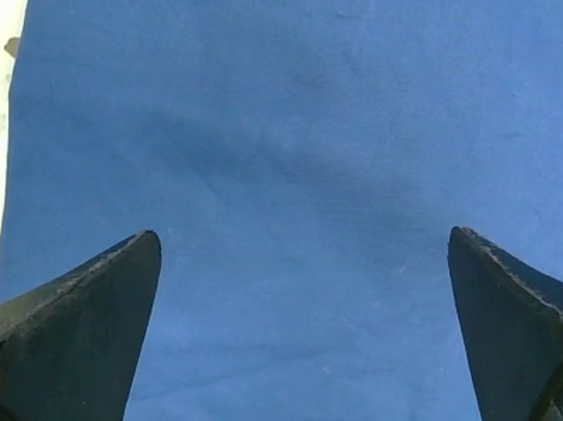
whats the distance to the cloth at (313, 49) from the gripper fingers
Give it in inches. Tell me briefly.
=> 4.6 inches.
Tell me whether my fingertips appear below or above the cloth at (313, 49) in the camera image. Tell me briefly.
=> In the camera image, the fingertips are below the cloth at (313, 49).
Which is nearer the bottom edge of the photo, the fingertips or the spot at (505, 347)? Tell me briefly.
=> The spot at (505, 347) is nearer the bottom of the photo than the fingertips.
